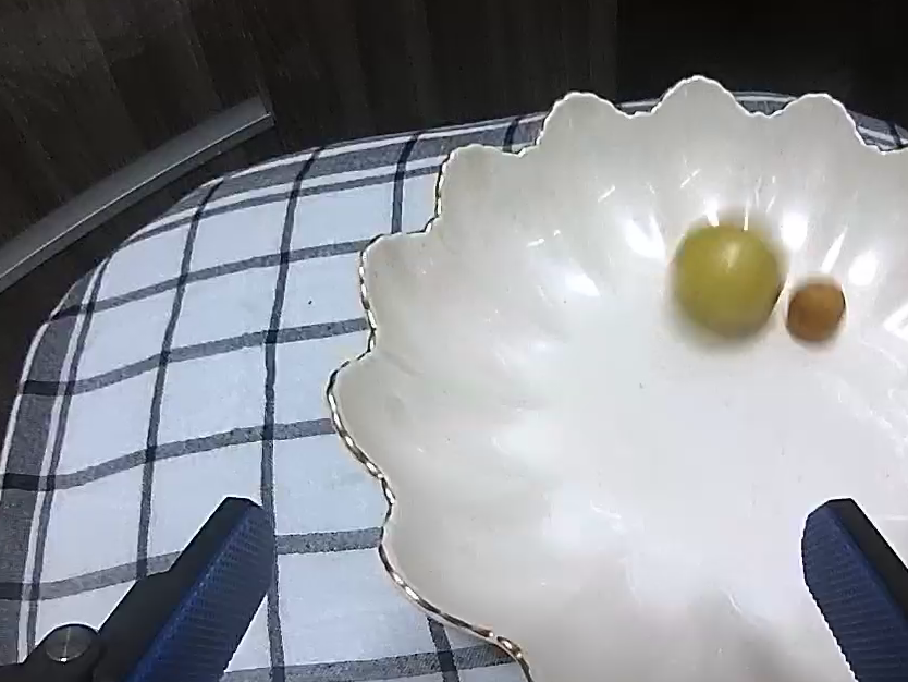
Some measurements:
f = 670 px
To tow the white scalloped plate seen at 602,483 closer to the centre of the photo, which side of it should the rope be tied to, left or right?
left

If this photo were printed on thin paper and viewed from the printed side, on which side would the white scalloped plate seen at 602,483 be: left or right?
right

